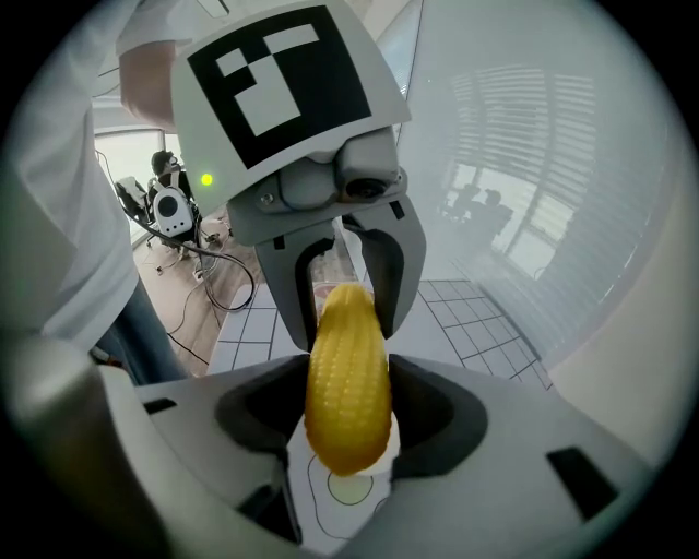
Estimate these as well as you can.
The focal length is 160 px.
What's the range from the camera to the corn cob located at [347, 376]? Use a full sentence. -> The corn cob located at [347, 376] sits 5.6 cm from the camera.
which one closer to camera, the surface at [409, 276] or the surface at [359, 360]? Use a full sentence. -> Between the surface at [409, 276] and the surface at [359, 360], the one more in the foreground is the surface at [359, 360].
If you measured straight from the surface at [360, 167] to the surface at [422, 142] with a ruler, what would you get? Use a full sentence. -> The distance separating the surface at [360, 167] and the surface at [422, 142] is roughly 79.3 cm.
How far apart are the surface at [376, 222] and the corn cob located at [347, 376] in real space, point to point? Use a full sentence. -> The estimated distance from the corn cob located at [347, 376] to the surface at [376, 222] is 8.9 cm.
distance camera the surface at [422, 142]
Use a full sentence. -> The surface at [422, 142] has a depth from the camera of 56.6 cm.
